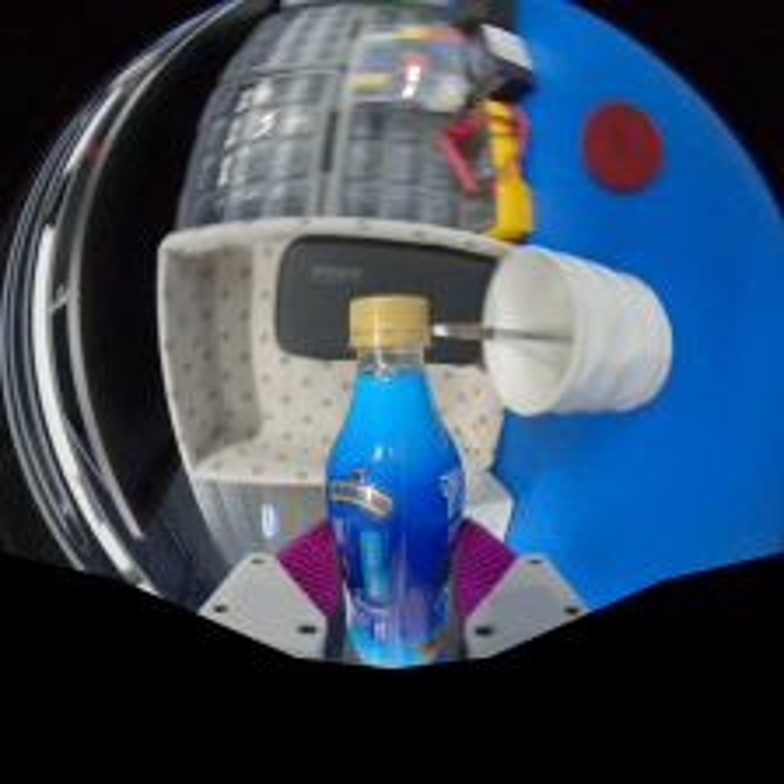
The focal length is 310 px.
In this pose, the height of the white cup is 95 mm.
